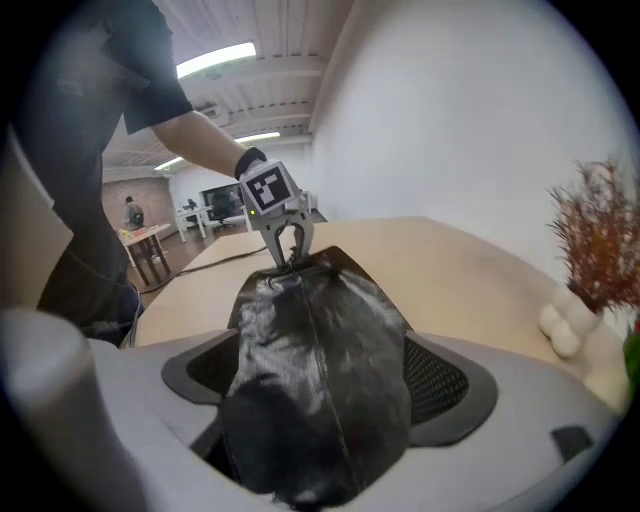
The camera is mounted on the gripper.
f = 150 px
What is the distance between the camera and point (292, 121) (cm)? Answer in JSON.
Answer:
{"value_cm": 323.7}
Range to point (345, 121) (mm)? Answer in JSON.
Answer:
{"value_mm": 1413}
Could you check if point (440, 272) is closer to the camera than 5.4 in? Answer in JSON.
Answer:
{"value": false}
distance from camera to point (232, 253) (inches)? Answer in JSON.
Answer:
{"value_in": 16.4}
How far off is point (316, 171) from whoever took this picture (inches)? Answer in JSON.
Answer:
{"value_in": 128.8}
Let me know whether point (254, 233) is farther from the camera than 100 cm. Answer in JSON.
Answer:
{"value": false}
